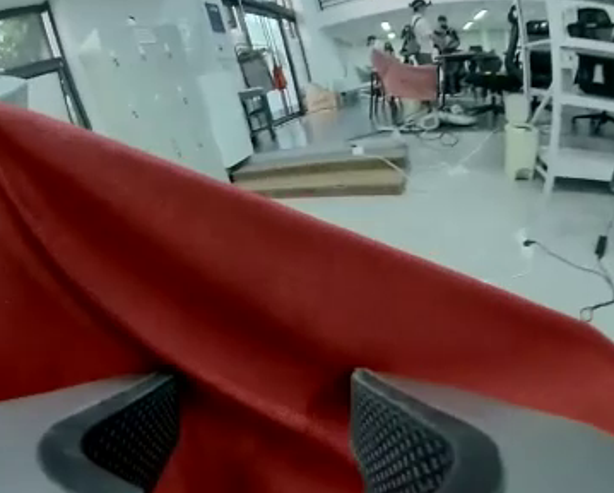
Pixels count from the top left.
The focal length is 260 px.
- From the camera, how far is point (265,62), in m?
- It's roughly 3.48 metres from the lens.
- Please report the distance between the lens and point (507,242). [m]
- It's 1.17 metres away.
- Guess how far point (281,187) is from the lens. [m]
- The depth is 2.25 metres.
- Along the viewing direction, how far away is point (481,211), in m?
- Approximately 1.45 metres.
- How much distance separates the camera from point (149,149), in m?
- 1.79 metres or so.
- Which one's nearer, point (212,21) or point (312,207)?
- The closer one is point (312,207).
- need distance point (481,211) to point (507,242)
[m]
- Around 0.34 metres.
